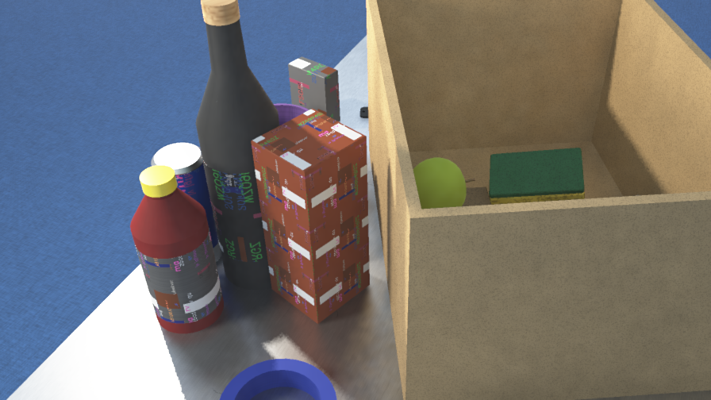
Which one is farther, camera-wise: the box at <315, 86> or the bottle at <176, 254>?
the box
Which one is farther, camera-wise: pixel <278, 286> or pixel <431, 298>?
pixel <278, 286>
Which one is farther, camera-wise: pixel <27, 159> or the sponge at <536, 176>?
pixel <27, 159>
